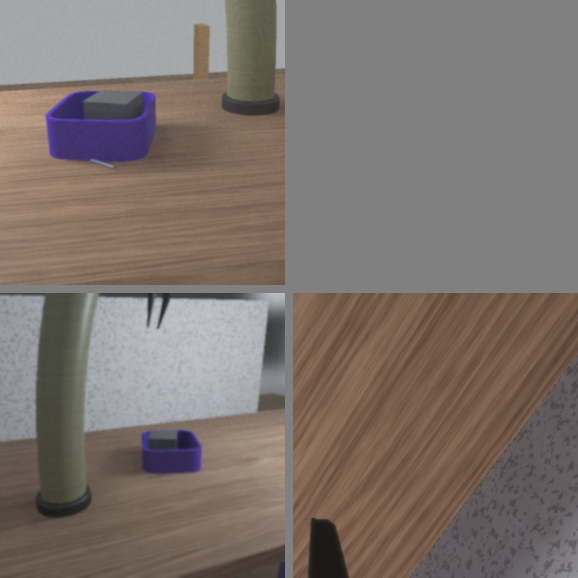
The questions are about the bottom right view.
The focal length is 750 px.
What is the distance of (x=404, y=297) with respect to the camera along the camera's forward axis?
408mm

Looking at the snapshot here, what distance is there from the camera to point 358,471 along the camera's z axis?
0.456m

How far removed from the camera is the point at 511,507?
0.970 m

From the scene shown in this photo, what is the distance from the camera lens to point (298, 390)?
1.375ft
